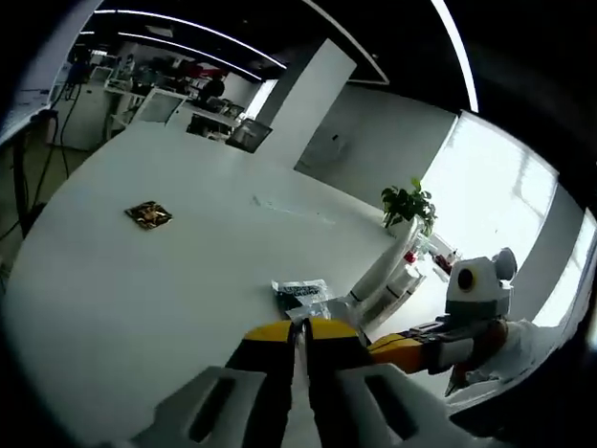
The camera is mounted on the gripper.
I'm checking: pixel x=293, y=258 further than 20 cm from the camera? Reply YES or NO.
YES.

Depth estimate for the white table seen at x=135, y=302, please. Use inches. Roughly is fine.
5 in.

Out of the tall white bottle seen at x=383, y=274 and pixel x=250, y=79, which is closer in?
The tall white bottle seen at x=383, y=274.

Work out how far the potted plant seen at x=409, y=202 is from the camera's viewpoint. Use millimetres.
989 mm.

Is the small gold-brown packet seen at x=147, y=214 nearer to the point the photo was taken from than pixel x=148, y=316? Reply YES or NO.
NO.

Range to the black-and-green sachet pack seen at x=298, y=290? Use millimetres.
288 mm.

